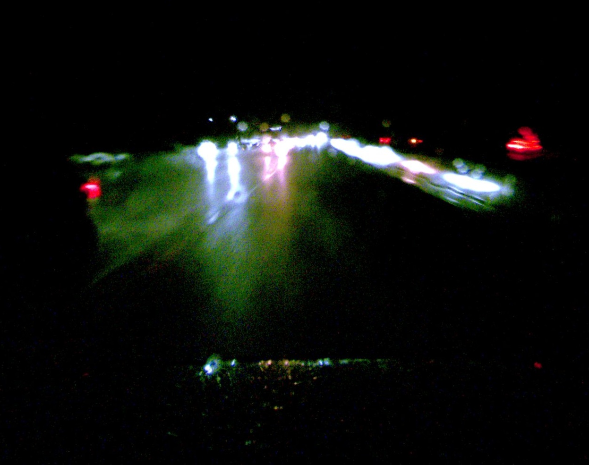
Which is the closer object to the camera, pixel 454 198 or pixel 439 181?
pixel 454 198

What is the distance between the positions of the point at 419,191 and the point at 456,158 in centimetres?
502

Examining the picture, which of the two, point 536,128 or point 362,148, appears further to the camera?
point 536,128

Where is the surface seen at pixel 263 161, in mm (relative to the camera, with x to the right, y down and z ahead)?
(-2041, -4564, 28030)

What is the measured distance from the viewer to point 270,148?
36293 millimetres

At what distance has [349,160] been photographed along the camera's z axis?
1028 inches

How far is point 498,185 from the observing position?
709 centimetres

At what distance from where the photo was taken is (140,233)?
7767mm

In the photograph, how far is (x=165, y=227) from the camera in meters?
8.38

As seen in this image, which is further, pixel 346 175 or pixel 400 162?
pixel 346 175

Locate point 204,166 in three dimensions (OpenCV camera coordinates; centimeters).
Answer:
(-533, -385, 2541)

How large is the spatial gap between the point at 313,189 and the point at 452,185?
495cm

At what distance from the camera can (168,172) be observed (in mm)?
22148

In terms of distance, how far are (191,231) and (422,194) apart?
6425 millimetres

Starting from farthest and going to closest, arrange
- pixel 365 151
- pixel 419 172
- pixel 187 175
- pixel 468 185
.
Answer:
pixel 365 151 → pixel 187 175 → pixel 419 172 → pixel 468 185

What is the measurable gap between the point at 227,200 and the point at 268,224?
248 cm

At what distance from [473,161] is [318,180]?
542 centimetres

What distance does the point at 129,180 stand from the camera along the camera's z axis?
735 inches

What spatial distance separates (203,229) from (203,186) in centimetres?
715

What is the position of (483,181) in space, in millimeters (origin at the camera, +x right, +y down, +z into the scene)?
(3453, -896, 7736)

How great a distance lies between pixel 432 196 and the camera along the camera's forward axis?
1062cm

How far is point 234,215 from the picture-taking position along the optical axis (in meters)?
9.42

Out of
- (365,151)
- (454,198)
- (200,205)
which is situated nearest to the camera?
(454,198)
